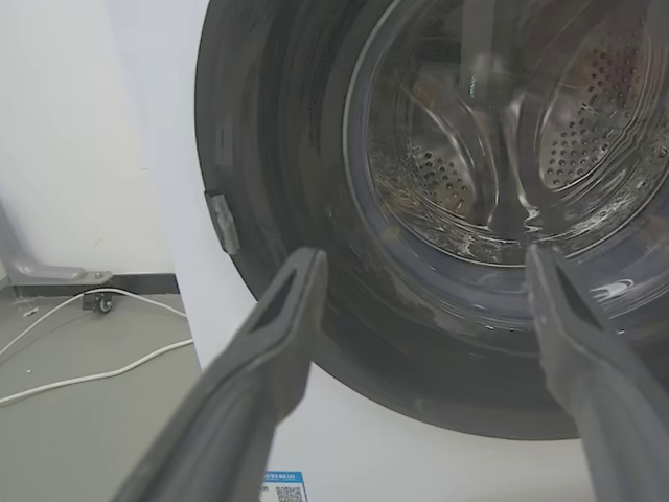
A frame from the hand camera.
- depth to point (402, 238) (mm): 443
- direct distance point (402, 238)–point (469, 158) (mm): 91
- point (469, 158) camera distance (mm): 428
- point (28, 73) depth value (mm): 1036
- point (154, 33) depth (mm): 374
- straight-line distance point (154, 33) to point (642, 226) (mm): 421
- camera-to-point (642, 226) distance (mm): 419
